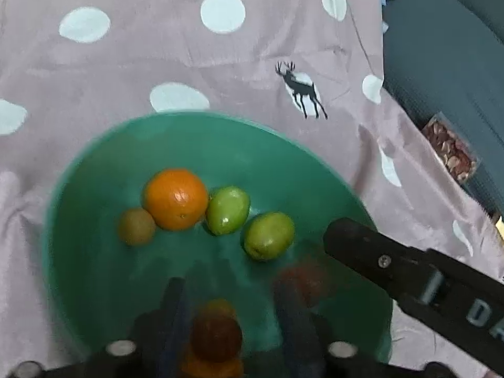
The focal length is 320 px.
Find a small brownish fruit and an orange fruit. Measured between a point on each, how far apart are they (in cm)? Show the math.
Small brownish fruit: pixel (137, 226), depth ≈ 21.3 cm
Orange fruit: pixel (212, 376), depth ≈ 15.8 cm
Difference in the image plane ≈ 9.6 cm
Depth difference = 21.3 − 15.8 = 5.5 cm
Straight-line distance = √(difference in the image plane² + depth difference²) = √(9.6² + 5.5²) = 11.1 cm
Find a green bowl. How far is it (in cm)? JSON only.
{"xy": [88, 242], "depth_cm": 19.5}
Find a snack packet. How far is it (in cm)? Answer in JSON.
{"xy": [451, 150], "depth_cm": 46.4}
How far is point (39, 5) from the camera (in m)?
0.30
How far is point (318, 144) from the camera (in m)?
0.40
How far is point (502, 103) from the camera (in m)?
0.46
